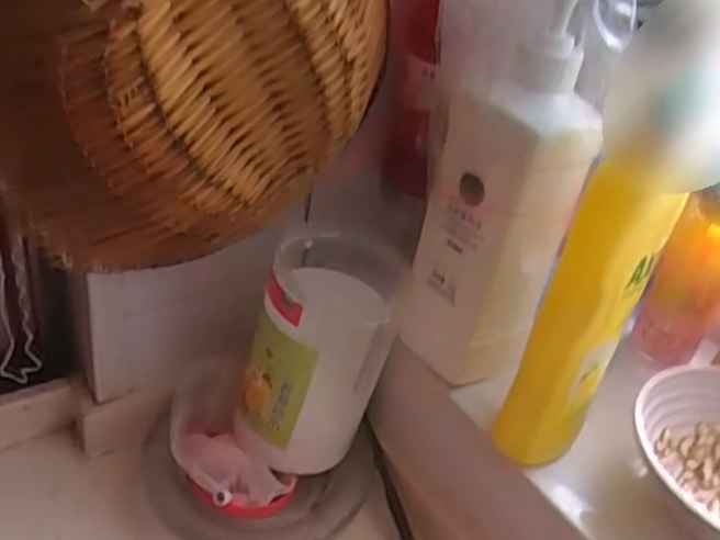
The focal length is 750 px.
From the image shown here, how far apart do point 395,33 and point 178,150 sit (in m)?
0.222

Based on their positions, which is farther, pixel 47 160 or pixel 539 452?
pixel 539 452

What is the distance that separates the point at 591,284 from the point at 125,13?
296 millimetres

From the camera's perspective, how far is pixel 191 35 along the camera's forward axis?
428mm

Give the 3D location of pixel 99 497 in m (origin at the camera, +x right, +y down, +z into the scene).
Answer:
(-0.200, 0.175, 0.573)

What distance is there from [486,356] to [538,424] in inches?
2.75

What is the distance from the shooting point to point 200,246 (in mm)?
535

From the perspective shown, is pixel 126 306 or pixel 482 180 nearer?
pixel 482 180

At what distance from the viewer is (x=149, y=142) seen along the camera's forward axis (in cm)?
44.3

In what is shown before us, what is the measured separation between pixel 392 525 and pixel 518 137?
301 millimetres

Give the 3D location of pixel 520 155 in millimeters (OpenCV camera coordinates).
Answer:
(98, -70, 457)

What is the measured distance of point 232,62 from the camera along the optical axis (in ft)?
1.469

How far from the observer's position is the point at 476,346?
0.530m

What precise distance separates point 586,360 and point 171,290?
1.021 feet

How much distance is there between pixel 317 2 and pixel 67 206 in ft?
0.660

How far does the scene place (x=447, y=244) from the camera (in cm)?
51.4

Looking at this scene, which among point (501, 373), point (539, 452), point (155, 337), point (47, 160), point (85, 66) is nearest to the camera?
point (85, 66)

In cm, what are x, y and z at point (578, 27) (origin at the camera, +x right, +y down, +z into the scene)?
(13.6, -15.0, 46.3)

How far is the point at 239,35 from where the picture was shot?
0.442m

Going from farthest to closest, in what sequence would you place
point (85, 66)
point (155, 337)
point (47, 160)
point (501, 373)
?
point (155, 337) → point (501, 373) → point (47, 160) → point (85, 66)

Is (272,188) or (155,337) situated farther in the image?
(155,337)

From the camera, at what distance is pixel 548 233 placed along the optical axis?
1.641ft

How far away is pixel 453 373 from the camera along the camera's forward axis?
0.540 m
